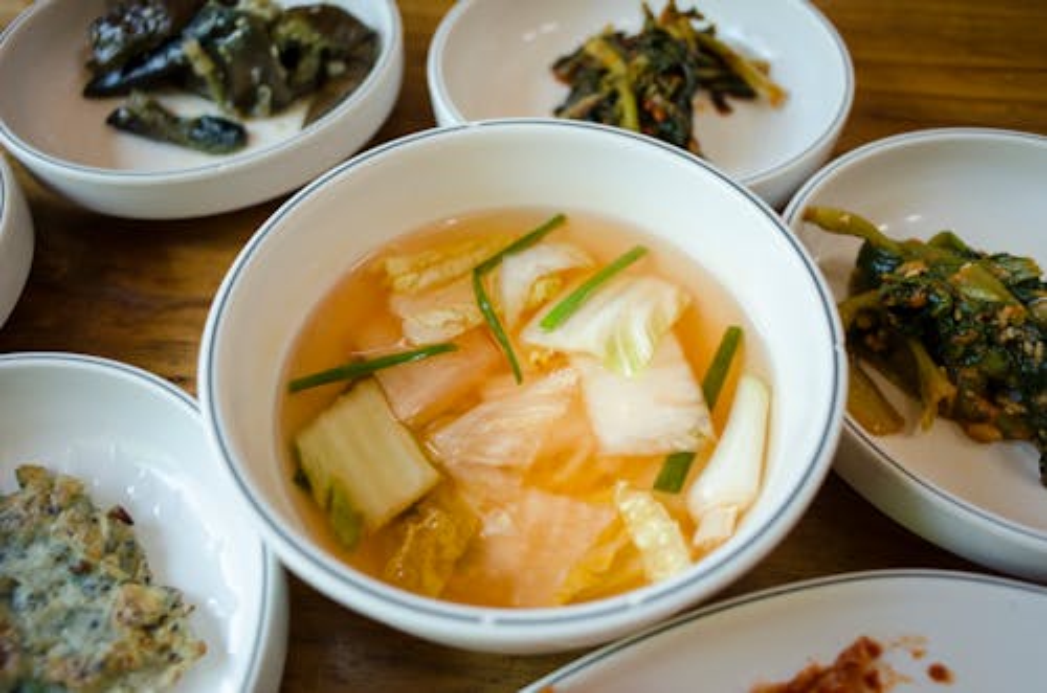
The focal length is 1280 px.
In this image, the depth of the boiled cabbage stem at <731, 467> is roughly 11 inches.
